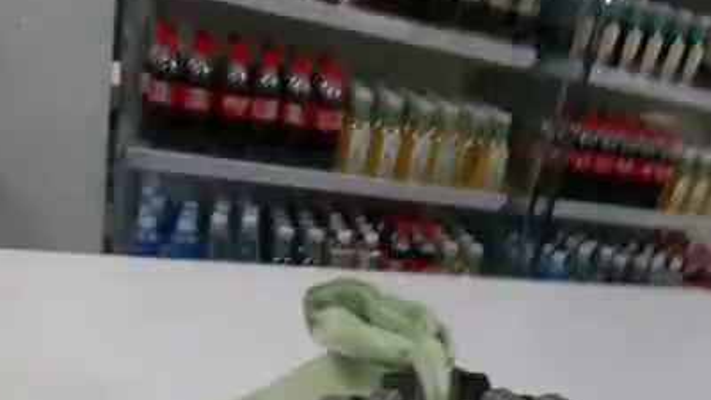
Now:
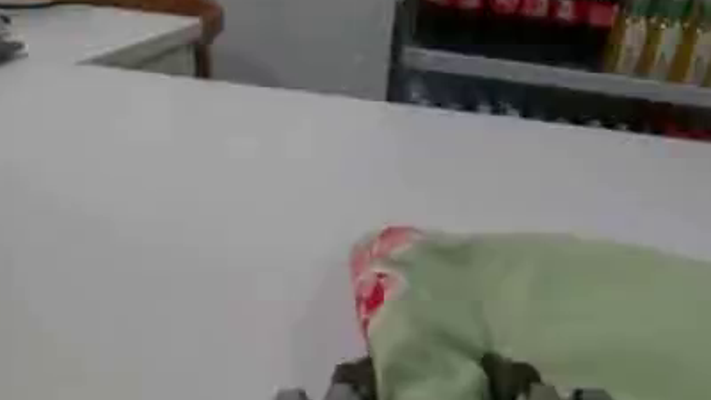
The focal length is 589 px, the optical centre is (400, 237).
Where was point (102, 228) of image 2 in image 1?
out of view
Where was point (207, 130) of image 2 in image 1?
out of view
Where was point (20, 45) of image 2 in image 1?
out of view
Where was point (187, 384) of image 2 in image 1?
out of view
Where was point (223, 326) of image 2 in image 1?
out of view
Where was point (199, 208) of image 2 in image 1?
out of view
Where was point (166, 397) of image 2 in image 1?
out of view
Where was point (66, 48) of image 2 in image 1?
out of view
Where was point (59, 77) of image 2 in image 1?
out of view
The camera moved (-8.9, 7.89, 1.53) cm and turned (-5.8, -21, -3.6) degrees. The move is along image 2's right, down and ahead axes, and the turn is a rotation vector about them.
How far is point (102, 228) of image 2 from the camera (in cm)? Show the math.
Same point in image 1: out of view, so can't triangulate
Depth: about 29.9 cm
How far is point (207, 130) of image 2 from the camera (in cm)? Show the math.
Same point in image 1: out of view, so can't triangulate
Depth: about 43.5 cm
